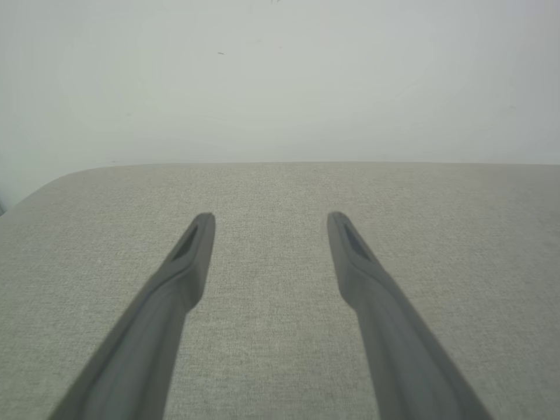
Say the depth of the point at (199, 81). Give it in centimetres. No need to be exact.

It's about 58 centimetres away.

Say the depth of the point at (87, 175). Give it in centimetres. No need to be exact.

It's about 47 centimetres away.

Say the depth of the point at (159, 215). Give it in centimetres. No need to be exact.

It's about 34 centimetres away.

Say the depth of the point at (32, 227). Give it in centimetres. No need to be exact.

It's about 34 centimetres away.

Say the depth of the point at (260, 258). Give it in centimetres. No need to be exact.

It's about 28 centimetres away.

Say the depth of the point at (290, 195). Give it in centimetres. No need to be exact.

It's about 39 centimetres away.

